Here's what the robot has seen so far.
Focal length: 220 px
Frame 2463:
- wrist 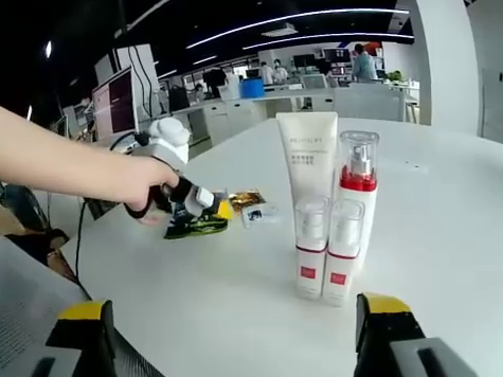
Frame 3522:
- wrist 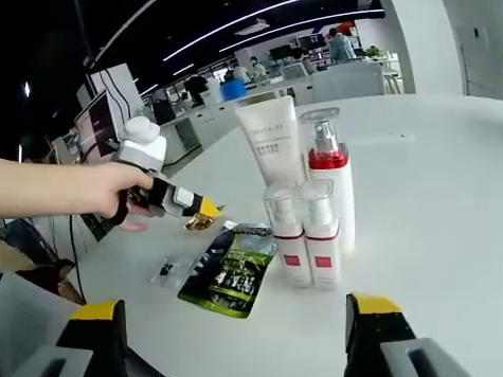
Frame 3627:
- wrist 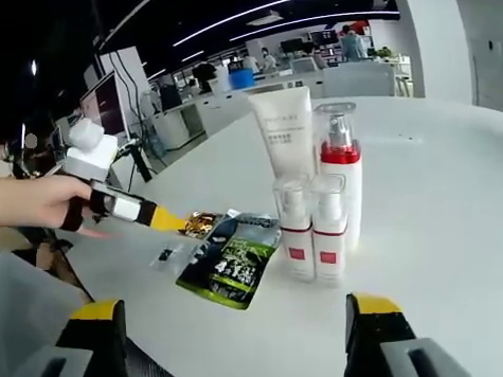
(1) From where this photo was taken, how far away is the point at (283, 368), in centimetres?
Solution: 14.6
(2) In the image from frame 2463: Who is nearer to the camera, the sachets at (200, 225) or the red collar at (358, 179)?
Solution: red collar
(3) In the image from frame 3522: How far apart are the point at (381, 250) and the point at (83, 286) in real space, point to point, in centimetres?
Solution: 53.8
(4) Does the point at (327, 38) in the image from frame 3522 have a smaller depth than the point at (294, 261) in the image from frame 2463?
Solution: No.
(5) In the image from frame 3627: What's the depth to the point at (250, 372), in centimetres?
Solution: 14.7
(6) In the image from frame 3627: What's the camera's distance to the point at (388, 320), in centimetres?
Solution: 6.8
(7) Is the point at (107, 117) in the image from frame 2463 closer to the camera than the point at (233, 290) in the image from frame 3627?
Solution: No.
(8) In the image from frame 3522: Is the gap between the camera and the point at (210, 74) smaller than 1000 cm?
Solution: Yes.
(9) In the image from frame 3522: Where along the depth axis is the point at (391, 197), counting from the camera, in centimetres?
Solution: 29.6
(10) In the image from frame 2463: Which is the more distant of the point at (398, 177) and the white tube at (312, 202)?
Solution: point at (398, 177)
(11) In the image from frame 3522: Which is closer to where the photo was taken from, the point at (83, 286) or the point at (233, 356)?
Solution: point at (233, 356)
